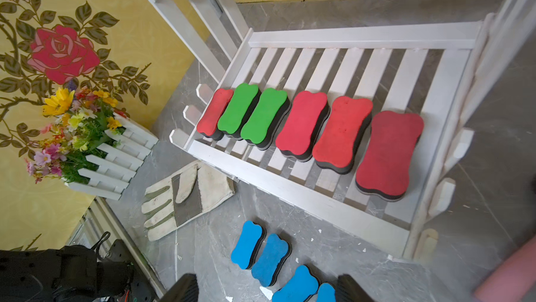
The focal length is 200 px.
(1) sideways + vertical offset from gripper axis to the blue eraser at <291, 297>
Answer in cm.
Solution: 3.9 right, 19.0 down
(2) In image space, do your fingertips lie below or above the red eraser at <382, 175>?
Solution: below
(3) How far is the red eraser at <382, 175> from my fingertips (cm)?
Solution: 13.0
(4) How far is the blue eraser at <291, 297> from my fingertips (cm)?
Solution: 22.8
